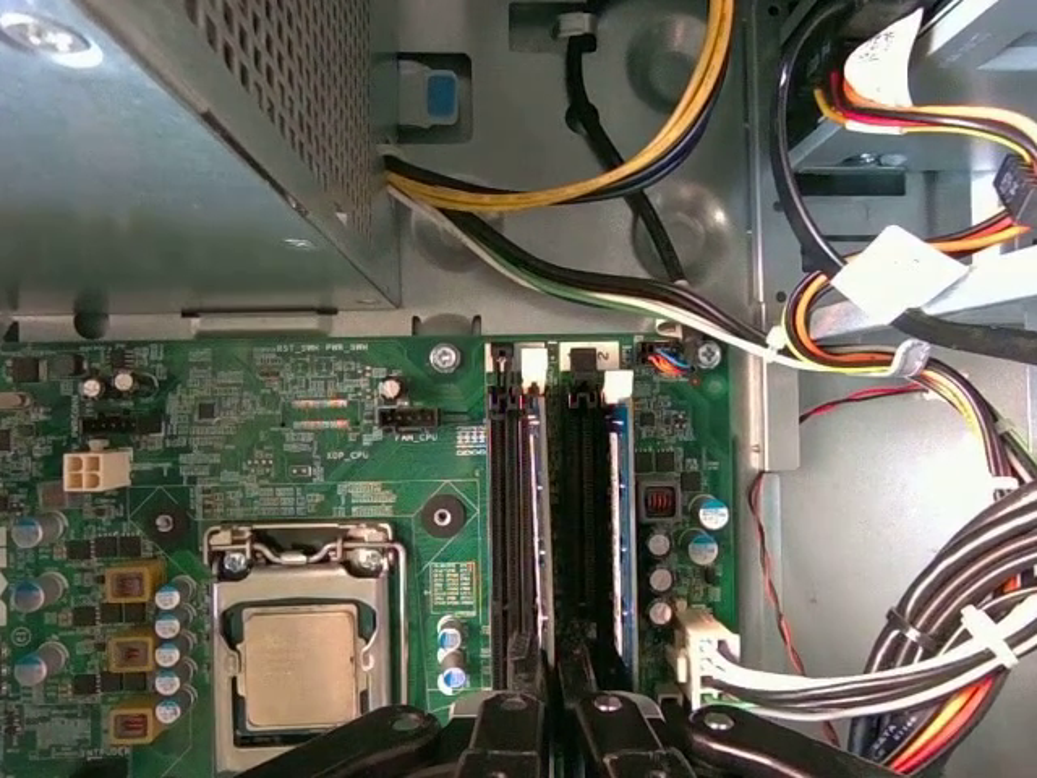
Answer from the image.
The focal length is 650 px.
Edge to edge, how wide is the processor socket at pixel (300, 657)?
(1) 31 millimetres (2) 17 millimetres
1
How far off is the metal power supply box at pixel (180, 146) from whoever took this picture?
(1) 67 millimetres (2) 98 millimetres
1
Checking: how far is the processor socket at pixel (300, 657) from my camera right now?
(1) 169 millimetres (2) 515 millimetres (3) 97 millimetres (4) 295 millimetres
1
